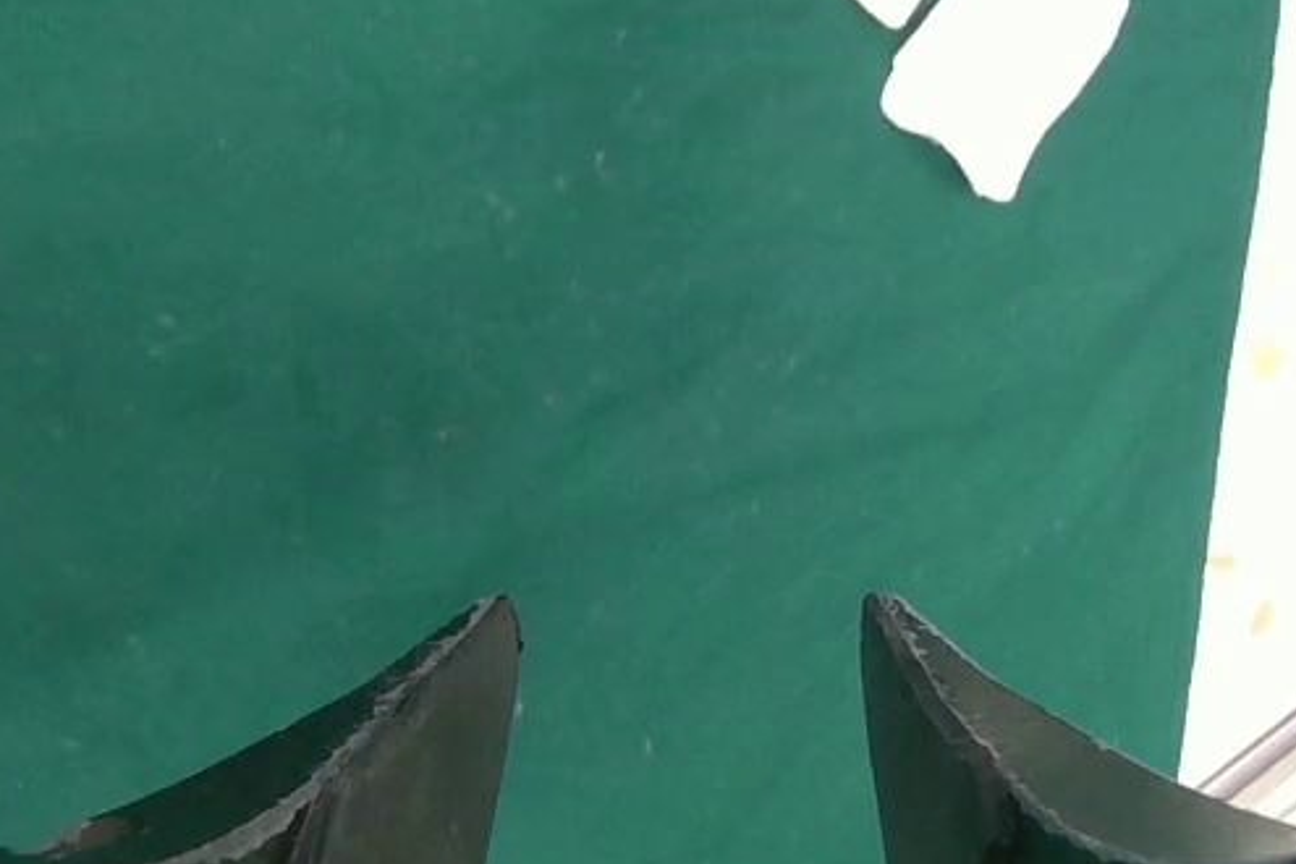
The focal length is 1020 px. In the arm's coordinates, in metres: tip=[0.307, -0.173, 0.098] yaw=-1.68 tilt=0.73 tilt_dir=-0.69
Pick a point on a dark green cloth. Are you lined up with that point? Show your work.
Dark green cloth: pixel (412, 216)
Where the gripper would land, going straight down: (534, 469)
Gap right in the picture ~ -0.022 m
Gap up in the picture ~ 0.054 m
Picture right, in the arm's axes = (cos(yaw), sin(yaw)) = (cos(-1.68), sin(-1.68)) = (-0.109, -0.994)
Picture up, in the arm's axes = (-sin(yaw), cos(yaw)) = (0.994, -0.109)
Move = gap right * picture right + gap up * picture up = -0.022 * (-0.109, -0.994) + 0.054 * (0.994, -0.109) = (0.056, 0.016) m
New position = tip + move = (0.307, -0.173) + (0.056, 0.016) = (0.363, -0.157) m
Length of the move = sqrt(0.056**2 + 0.016**2) = 0.058 m
Lined up (within 0.02 m)? 0.058 >= 0.02, so no
